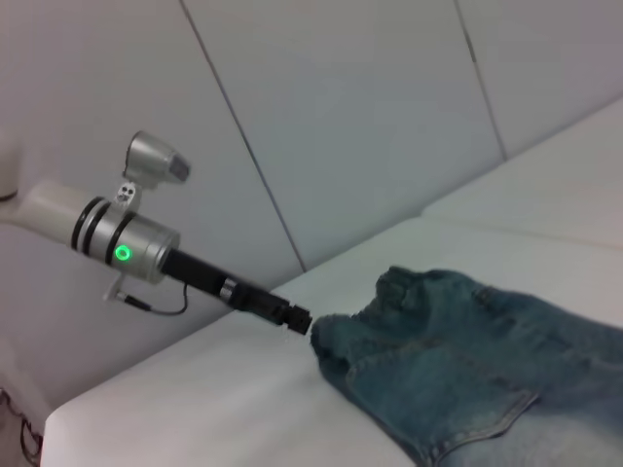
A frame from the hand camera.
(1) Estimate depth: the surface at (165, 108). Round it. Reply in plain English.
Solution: It's roughly 78 centimeters from the lens.
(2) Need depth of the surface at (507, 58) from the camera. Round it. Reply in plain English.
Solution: About 95 centimeters.
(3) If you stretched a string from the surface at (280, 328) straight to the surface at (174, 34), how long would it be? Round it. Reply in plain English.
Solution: approx 40 centimeters
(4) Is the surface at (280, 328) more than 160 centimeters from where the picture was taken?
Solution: no
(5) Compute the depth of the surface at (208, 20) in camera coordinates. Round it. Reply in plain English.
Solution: Around 78 centimeters.
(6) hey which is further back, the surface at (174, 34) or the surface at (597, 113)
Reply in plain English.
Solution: It's the surface at (597, 113).
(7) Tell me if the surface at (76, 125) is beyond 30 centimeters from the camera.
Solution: yes
